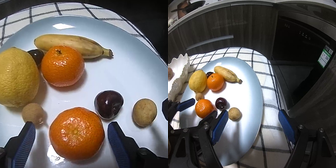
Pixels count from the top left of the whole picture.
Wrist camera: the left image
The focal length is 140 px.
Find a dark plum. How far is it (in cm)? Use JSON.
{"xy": [109, 104], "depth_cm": 12.4}
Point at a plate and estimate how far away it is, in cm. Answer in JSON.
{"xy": [141, 74], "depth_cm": 16.1}
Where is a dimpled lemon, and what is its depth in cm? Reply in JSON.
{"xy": [14, 77], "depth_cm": 11.7}
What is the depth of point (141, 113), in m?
0.119
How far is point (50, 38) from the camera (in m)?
0.176
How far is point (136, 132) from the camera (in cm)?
12.9
